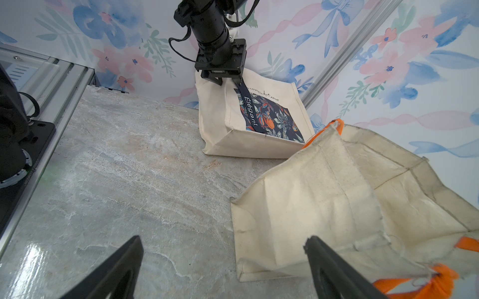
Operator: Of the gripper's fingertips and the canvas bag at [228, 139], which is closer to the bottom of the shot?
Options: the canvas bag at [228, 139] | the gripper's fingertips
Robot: the gripper's fingertips
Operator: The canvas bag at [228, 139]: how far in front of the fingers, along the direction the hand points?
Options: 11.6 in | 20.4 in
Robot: 11.6 in
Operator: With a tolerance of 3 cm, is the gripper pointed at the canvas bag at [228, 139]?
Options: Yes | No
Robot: No
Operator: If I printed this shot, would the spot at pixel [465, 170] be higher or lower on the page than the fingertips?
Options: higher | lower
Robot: higher
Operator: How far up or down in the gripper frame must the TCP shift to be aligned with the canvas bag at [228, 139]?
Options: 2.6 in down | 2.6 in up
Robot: 2.6 in down
